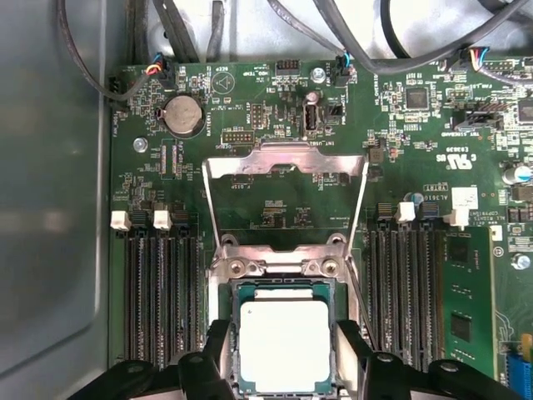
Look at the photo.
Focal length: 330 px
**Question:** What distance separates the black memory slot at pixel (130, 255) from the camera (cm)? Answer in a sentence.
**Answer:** It's about 16.9 cm away.

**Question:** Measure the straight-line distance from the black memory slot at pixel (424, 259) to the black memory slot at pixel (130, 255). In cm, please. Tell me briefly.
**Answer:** Close to 14.8 cm.

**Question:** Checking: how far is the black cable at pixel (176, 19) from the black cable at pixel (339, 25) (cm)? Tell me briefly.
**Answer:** roughly 10.2 cm

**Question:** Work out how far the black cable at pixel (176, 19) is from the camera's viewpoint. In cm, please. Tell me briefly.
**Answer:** Looks like 18.7 cm.

